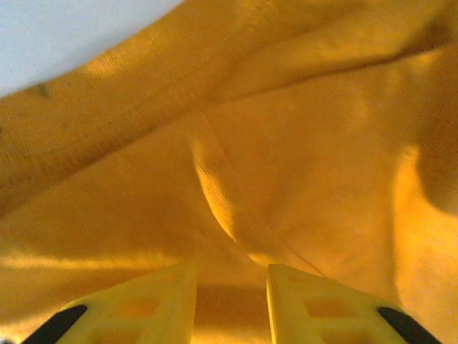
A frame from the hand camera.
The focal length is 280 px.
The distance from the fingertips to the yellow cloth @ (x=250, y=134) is 5.1 cm.
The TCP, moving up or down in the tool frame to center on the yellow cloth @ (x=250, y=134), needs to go 3.8 cm up.
